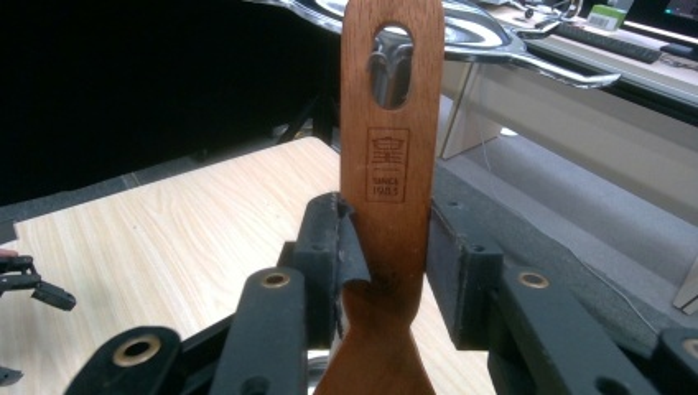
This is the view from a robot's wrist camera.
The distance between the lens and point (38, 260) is 0.5 meters.
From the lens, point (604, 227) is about 1.9 meters away.
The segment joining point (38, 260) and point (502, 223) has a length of 1.8 meters.
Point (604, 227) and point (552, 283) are 2.3 meters apart.
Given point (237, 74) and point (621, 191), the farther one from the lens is point (621, 191).
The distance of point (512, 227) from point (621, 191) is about 0.9 meters.
